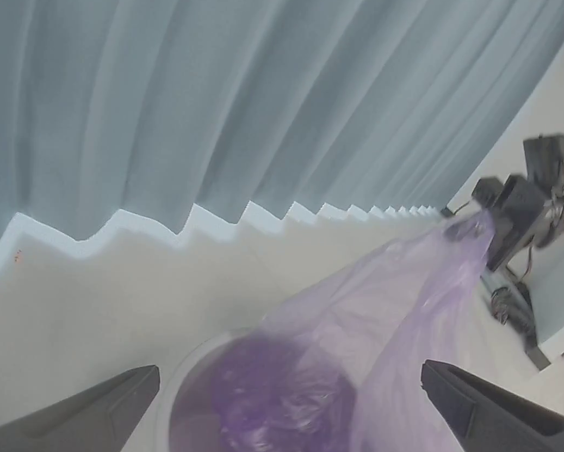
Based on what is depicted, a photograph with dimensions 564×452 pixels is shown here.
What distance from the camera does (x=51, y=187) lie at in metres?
0.419

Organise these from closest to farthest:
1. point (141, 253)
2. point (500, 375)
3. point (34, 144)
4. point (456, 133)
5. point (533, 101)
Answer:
point (34, 144) → point (141, 253) → point (500, 375) → point (456, 133) → point (533, 101)

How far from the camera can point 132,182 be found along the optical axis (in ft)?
1.845

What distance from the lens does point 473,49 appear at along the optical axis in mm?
827

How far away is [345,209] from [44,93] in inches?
43.93

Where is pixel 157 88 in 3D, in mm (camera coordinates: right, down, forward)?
(-223, -246, 452)

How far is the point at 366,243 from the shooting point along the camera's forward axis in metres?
1.112

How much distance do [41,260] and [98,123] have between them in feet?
0.935

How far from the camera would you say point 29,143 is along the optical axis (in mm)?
368

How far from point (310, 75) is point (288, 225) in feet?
1.638

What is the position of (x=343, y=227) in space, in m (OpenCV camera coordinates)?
(0.247, 0.005, 1.123)

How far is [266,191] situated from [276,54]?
1.332 feet

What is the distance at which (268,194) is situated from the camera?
85.5 cm

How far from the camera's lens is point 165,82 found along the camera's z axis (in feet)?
1.463

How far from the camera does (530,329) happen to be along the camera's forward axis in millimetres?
1216

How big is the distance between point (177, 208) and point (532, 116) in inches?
100.68

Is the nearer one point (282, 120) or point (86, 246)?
point (86, 246)

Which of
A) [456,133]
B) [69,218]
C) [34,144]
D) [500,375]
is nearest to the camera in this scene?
[34,144]

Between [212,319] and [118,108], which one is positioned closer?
[118,108]

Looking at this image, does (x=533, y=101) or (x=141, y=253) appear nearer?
(x=141, y=253)

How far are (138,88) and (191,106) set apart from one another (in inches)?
3.85

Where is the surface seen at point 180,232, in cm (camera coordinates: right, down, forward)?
(-24.9, 1.6, 67.2)

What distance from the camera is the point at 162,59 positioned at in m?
0.422
